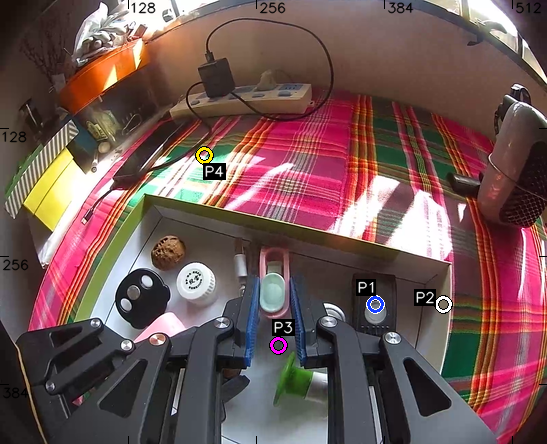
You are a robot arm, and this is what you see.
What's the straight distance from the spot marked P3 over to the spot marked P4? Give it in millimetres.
220

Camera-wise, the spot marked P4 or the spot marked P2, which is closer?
spot marked P2

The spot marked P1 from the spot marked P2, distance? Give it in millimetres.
43

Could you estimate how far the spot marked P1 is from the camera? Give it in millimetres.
99

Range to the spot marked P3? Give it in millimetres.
116

